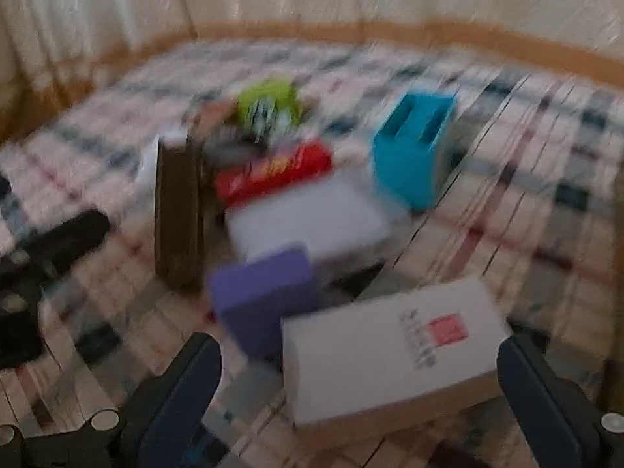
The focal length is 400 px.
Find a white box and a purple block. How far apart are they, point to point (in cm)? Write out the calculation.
White box: at (386, 364), depth ≈ 12.3 cm
Purple block: at (267, 291), depth ≈ 13.5 cm
Difference in the image plane ≈ 4.6 cm
Depth difference = 13.5 - 12.3 = 1.2 cm
Total distance = √(difference in the image plane² + depth difference²) = √(4.6² + 1.2²) = 4.8 cm
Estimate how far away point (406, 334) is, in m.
0.131
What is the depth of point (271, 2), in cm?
43.3
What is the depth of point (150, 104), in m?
0.380
